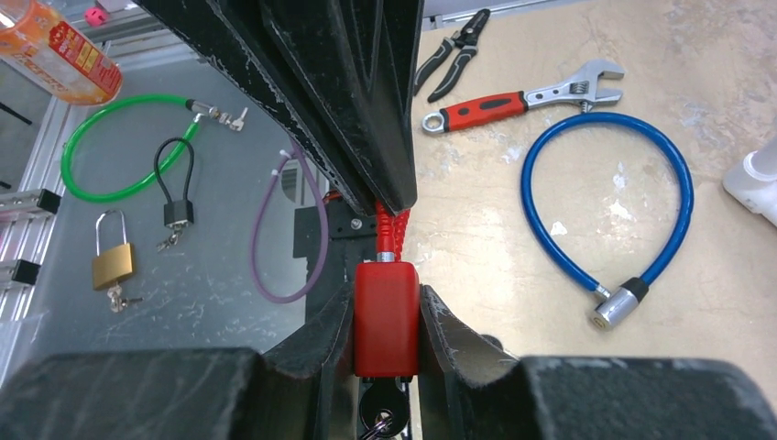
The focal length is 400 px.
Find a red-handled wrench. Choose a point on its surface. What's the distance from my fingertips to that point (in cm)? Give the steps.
Where the fingertips would meet: pixel (390, 296), depth: about 14.8 cm
Red-handled wrench: pixel (575, 91), depth: about 49.0 cm
Forward = object depth - fingertip depth = 49.0 - 14.8 = 34.2 cm
Right of the fingertips: about 22.5 cm
Down from the fingertips: about -19.2 cm
Straight-line distance = sqrt(forward^2 + right^2 + down^2) = sqrt(34.2^2 + 22.5^2 + (-19.2)^2) = 45.2 cm
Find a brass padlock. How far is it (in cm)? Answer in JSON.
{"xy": [112, 263], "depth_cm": 51.1}
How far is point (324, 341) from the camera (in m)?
0.09
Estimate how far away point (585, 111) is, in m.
0.48
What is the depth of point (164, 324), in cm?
48.0
